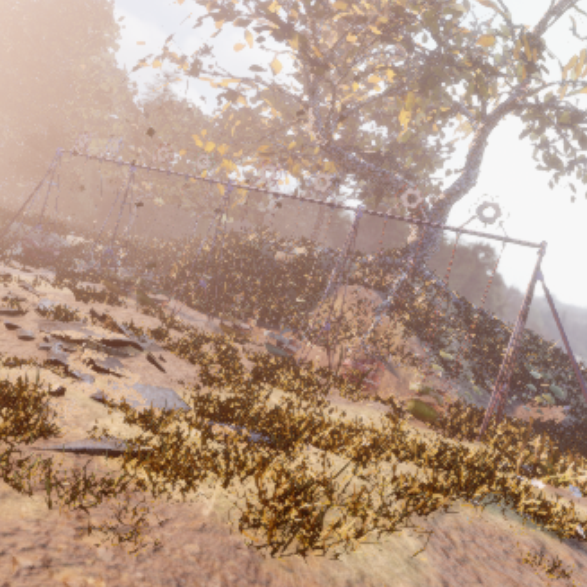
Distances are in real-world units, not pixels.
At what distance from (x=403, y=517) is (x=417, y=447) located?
3.25m

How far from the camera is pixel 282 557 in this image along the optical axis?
672 centimetres

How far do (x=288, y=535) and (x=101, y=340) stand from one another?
374 inches

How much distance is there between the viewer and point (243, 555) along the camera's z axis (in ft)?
21.3

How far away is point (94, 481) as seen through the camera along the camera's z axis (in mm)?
7075

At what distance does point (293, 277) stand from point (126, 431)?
22.2 m

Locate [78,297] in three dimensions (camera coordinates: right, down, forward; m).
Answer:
(-8.11, 0.11, 20.42)

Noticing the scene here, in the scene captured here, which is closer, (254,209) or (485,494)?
(485,494)

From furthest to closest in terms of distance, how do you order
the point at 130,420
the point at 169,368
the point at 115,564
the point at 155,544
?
the point at 169,368 → the point at 130,420 → the point at 155,544 → the point at 115,564

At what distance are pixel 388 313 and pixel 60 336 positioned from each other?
18.1 m

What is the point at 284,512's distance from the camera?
289 inches

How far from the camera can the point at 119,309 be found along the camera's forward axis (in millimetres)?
21416

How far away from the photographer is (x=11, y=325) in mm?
13523

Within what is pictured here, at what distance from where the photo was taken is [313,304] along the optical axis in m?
29.9

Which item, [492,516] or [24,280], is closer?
[492,516]

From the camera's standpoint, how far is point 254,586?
20.3 ft

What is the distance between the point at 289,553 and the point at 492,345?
25375 mm

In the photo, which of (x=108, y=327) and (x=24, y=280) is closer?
(x=108, y=327)

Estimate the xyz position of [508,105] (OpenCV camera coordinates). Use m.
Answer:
(12.07, -11.08, 35.02)

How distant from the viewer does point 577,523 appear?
1119cm

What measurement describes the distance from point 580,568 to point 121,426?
7.28m

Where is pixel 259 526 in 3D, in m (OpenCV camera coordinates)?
(-0.45, 2.57, 6.65)

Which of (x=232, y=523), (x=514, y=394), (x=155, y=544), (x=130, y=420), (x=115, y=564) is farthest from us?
(x=514, y=394)
